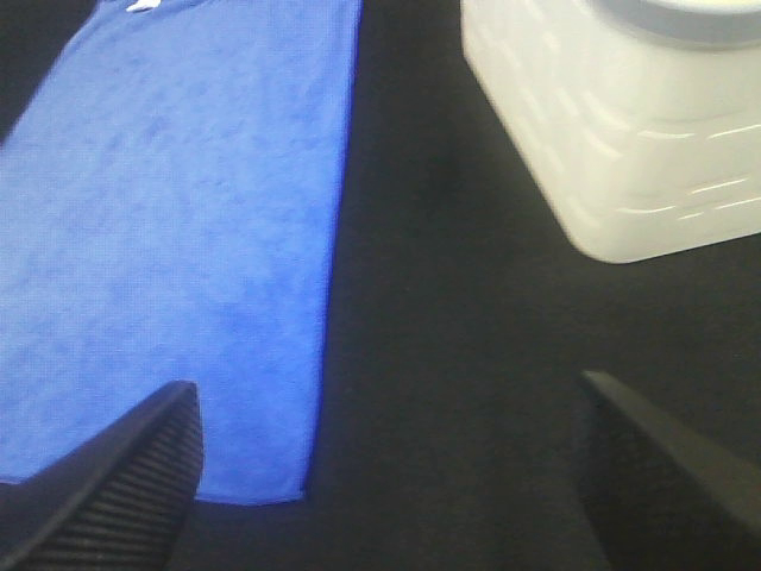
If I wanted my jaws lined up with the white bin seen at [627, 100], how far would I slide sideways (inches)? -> Right: 5.0 in.
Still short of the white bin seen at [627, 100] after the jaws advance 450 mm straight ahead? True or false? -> False.
